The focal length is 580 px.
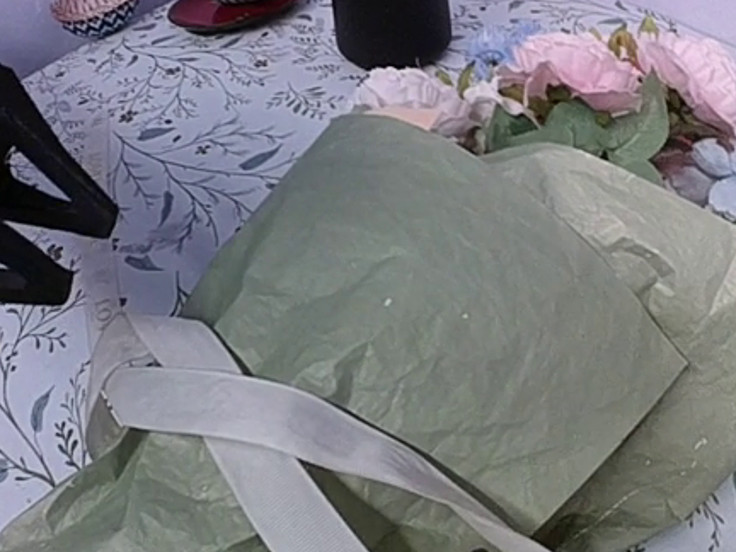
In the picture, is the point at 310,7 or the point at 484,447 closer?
the point at 484,447

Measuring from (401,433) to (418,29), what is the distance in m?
0.344

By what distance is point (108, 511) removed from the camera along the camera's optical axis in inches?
6.57

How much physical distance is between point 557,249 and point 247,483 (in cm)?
12.6

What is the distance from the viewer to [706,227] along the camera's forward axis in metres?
0.181

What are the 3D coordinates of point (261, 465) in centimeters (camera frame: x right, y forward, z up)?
(-3.1, 16.5, -5.7)

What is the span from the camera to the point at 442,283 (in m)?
0.185

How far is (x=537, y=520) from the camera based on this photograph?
172mm

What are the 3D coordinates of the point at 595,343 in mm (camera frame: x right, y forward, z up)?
(77, 185, -22)

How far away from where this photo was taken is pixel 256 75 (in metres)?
0.474

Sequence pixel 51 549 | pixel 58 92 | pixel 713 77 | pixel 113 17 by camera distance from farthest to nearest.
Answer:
pixel 113 17
pixel 58 92
pixel 713 77
pixel 51 549

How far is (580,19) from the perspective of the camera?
0.493m

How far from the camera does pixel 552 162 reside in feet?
0.670

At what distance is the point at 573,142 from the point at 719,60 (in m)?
0.080

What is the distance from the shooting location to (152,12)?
0.626 metres

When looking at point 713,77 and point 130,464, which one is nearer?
point 130,464

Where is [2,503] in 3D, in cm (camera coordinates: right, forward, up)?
(-18.3, 23.6, -11.5)

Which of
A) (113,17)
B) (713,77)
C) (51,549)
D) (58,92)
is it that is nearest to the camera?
(51,549)

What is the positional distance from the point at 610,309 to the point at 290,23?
46.8 centimetres

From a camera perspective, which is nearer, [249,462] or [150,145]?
[249,462]

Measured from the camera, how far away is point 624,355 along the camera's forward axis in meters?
0.185

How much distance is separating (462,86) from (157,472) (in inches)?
11.58

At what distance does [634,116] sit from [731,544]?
7.50 inches
